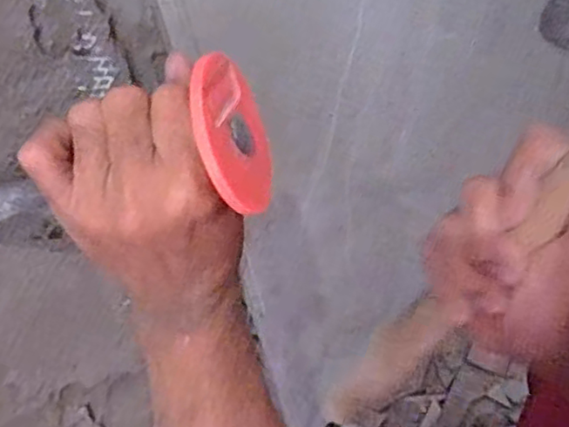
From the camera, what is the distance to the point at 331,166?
21.78 inches

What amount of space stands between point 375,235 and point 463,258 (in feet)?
1.27

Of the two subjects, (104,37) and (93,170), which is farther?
(104,37)

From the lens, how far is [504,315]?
0.980ft

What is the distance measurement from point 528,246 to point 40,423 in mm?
378

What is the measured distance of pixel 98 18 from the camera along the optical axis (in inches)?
13.59

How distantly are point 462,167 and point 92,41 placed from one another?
18.21 inches

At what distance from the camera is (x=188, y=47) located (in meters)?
0.38

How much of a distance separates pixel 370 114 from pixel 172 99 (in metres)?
0.30

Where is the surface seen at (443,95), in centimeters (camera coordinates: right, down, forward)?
(16.6, -12.3, 62.1)

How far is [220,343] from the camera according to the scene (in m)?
0.32

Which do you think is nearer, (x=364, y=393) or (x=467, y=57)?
(x=364, y=393)

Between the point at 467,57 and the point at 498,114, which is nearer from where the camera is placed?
the point at 467,57

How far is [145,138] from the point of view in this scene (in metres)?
0.28

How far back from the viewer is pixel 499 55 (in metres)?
0.63

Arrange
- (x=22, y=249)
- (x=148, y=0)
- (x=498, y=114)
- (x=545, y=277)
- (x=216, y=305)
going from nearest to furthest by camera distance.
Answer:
(x=545, y=277) < (x=216, y=305) < (x=148, y=0) < (x=22, y=249) < (x=498, y=114)

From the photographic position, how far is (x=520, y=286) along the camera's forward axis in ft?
0.94

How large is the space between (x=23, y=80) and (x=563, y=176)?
0.911 feet

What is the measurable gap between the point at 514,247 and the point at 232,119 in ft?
0.49

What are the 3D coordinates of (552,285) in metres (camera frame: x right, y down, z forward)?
(0.125, 0.034, 0.278)

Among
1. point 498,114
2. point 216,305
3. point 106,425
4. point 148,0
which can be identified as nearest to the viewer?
point 216,305

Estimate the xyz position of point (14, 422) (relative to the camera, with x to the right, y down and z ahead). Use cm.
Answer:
(-18.5, 14.4, 46.3)

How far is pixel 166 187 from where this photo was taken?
0.27 metres
